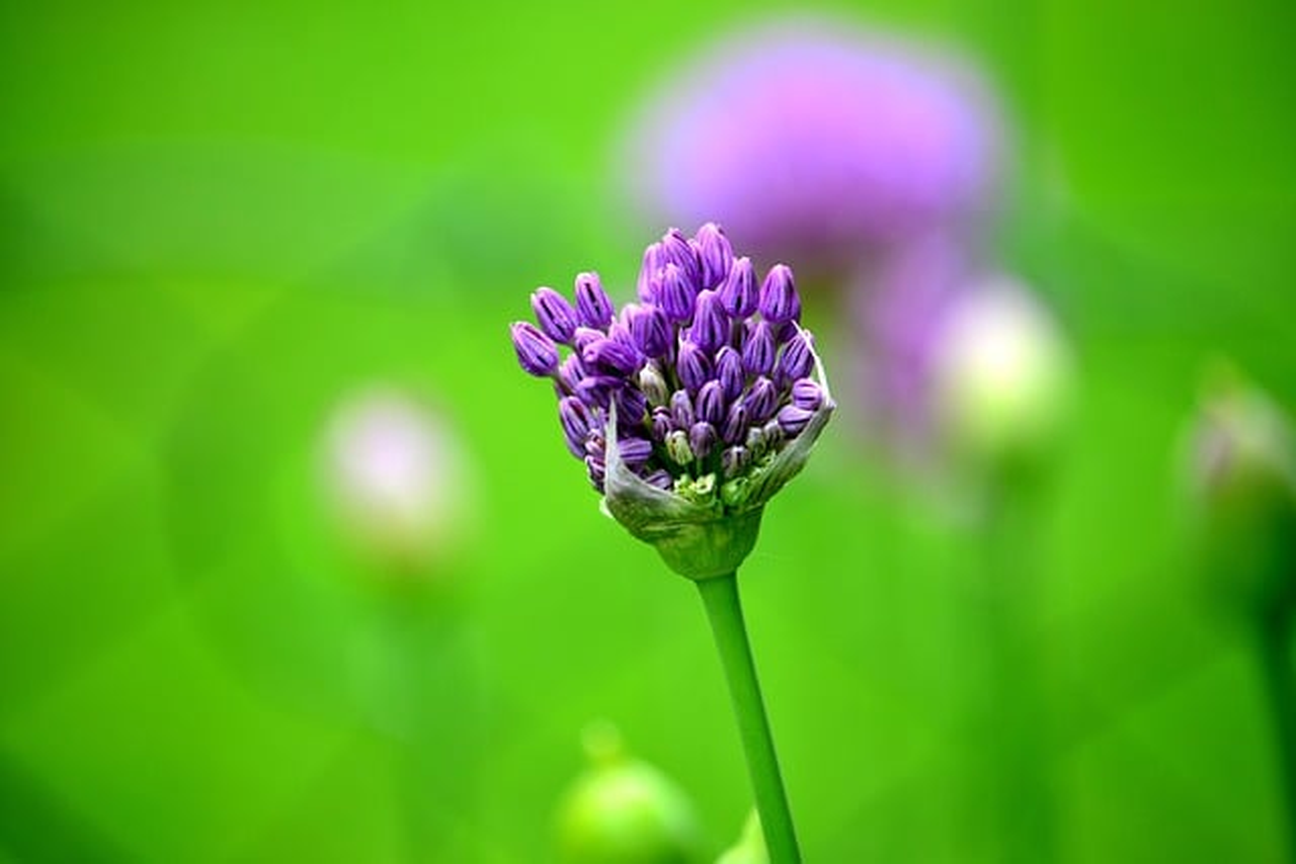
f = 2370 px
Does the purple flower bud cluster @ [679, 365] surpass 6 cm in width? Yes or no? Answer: no
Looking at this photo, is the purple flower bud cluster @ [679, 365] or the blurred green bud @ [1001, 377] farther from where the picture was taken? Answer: blurred green bud
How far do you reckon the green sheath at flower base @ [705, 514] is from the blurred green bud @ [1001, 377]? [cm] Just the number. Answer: 19.9
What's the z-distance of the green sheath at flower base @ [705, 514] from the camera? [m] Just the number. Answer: 0.258
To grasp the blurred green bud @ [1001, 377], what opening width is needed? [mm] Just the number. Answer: 26
